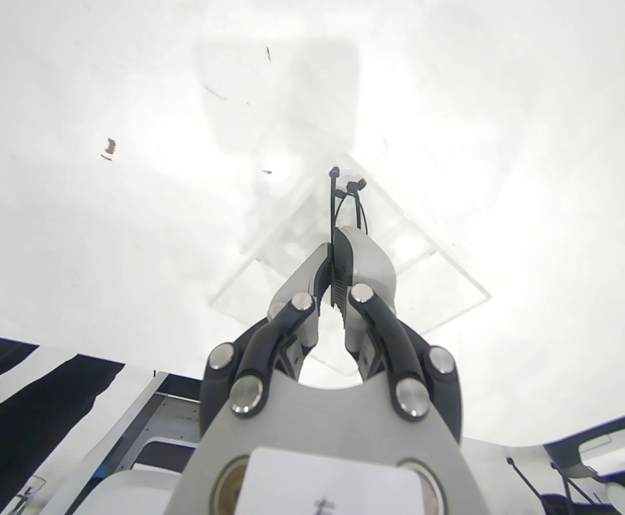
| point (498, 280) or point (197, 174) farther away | Point (498, 280). |
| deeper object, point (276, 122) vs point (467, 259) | Point (467, 259). |
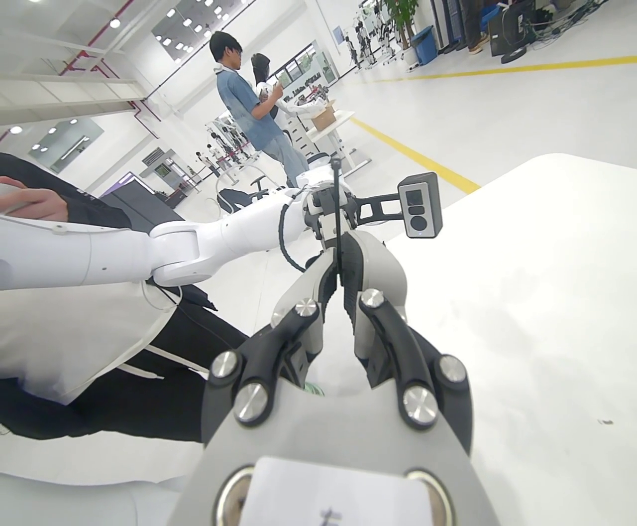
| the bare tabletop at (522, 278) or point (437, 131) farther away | Point (437, 131). |
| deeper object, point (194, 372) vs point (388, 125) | Point (388, 125). |
